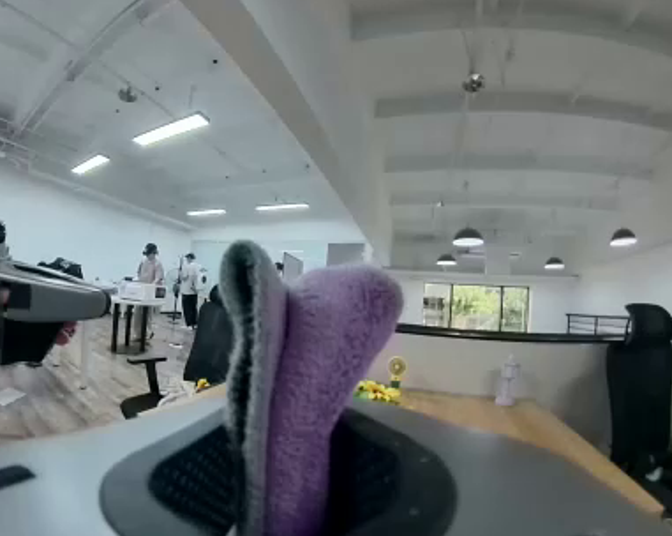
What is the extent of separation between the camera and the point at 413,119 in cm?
344.2

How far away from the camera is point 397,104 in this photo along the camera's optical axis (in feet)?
10.633

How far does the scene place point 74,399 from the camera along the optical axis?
1.391 metres

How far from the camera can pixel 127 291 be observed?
2887 millimetres

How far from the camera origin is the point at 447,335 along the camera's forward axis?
110.9 cm

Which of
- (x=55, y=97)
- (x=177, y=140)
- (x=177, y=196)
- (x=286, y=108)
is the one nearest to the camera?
(x=286, y=108)

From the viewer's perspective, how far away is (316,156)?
1979 mm

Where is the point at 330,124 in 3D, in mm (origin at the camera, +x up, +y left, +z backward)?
(1056, 10, -1819)

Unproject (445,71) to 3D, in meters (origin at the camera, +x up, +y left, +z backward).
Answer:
(2.226, -1.353, -2.624)

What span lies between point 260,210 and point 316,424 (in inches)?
258.96

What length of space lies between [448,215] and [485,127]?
274.0 centimetres

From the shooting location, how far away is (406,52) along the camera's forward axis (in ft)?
7.788

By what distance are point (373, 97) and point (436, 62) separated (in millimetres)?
943

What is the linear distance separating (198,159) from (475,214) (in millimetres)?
5981

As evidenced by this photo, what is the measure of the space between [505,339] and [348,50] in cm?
272.0

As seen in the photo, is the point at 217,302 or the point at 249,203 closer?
the point at 217,302

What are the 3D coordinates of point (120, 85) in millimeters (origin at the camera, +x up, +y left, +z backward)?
(2433, 2699, -2310)

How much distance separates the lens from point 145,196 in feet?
16.926

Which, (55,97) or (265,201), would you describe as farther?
(265,201)

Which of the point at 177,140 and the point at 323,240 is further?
the point at 323,240

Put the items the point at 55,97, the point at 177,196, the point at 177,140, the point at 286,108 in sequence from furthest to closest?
the point at 177,196, the point at 177,140, the point at 55,97, the point at 286,108

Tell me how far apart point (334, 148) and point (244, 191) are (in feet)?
14.992

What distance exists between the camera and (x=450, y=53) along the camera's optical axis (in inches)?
91.73
